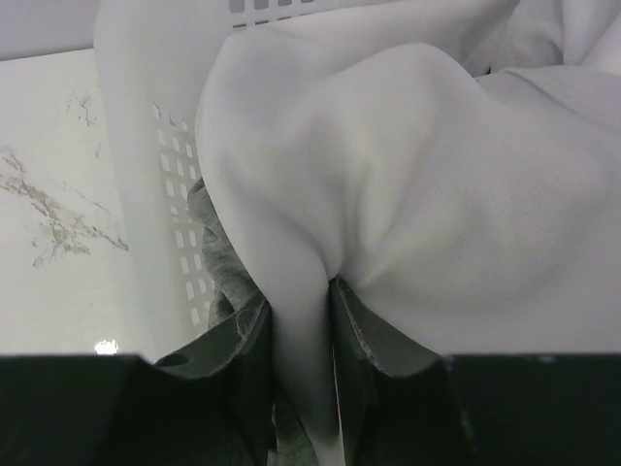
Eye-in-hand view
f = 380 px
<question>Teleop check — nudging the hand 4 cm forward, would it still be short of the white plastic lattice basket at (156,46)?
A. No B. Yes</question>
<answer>B. Yes</answer>
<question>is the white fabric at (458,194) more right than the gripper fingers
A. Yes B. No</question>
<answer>A. Yes</answer>
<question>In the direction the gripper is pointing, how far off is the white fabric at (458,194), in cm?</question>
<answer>2.3 cm</answer>
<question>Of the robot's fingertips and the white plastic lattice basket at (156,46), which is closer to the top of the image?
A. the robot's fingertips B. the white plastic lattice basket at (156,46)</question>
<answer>B. the white plastic lattice basket at (156,46)</answer>
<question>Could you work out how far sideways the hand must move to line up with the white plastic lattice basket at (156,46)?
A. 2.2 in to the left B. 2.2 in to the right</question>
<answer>A. 2.2 in to the left</answer>
